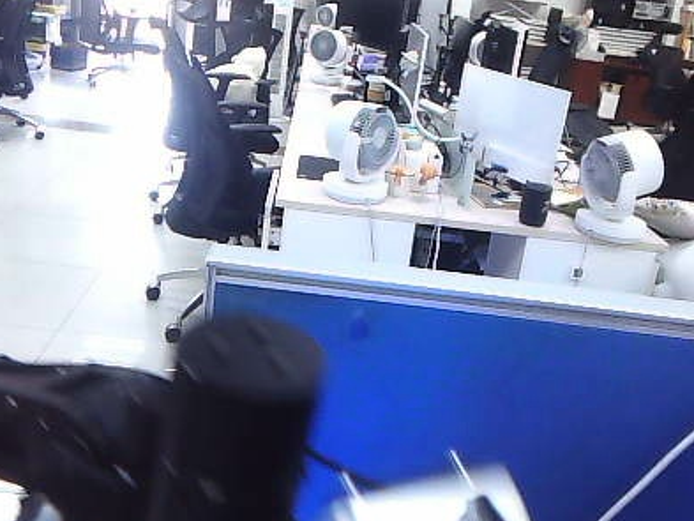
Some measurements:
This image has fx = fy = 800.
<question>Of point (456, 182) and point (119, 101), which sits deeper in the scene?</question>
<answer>point (119, 101)</answer>
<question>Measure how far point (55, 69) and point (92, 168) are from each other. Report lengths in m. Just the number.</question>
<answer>2.00</answer>
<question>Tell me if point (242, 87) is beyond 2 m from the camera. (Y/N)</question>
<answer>Y</answer>
